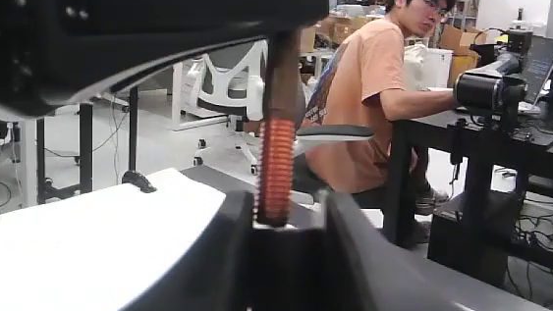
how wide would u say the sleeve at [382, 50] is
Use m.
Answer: 0.13 meters
